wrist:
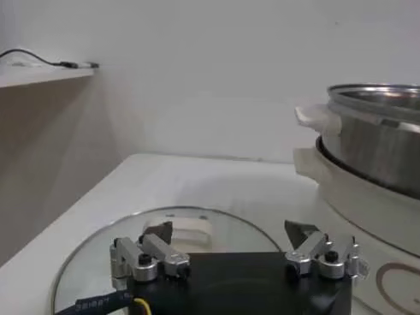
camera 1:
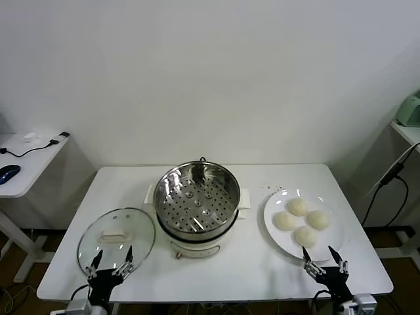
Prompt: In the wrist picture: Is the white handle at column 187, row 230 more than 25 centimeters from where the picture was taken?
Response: Yes.

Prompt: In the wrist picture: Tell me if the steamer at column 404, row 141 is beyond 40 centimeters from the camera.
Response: No.

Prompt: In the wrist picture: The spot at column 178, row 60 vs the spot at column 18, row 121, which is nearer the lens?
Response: The spot at column 178, row 60.

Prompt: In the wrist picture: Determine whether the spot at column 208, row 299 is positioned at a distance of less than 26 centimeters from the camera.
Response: Yes.

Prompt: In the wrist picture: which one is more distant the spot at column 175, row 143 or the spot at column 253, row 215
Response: The spot at column 175, row 143.

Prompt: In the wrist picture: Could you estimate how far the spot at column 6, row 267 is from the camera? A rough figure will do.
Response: 35 centimeters.

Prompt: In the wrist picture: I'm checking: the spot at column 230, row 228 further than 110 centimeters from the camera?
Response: No.

